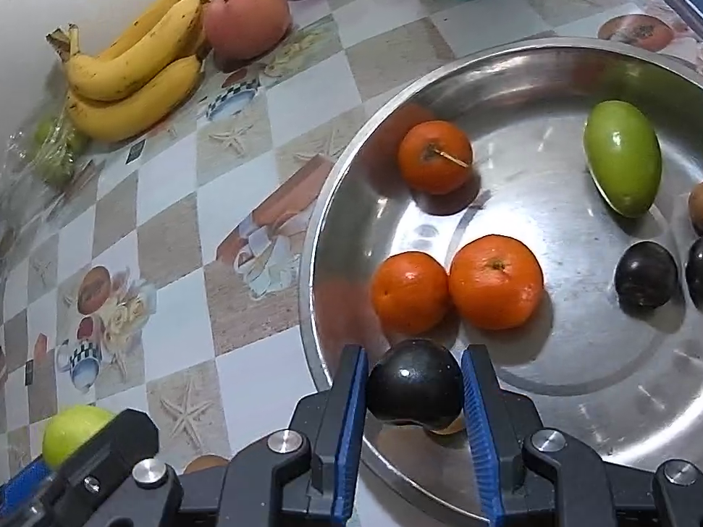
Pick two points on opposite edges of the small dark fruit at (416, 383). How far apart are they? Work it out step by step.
Real span ≈ 2.3 cm
Endpoints: (409, 423), (424, 339)
Span in the image = √((424 − 409)² + (423 − 339)²) = 85 px
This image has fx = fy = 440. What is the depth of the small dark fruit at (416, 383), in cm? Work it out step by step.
Distance from the camera = focal length × real span / span in the image = 440 × 2.3 / 85 = 11.9 cm
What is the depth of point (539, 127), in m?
0.226
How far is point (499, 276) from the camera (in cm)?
17.0
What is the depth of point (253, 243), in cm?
25.7
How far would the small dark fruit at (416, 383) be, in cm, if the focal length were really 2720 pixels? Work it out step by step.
Distance from the camera = focal length × real span / span in the image = 2720 × 2.3 / 85 = 73.6 cm
